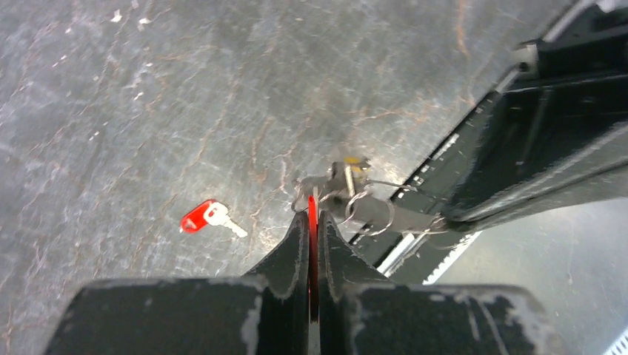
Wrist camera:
3D dist the point at (257, 156) to the point at (300, 22): 15 cm.
d_depth(the point at (603, 227), the point at (449, 35)): 9 cm.
the point at (365, 37) distance from viewpoint: 37 cm.
the point at (594, 174) vs the point at (469, 240) closest: The point at (594, 174).
distance from camera to the point at (300, 22): 35 cm.
distance from camera to the point at (257, 156): 36 cm.
the point at (603, 227) to the point at (365, 37) straight line: 46 cm.
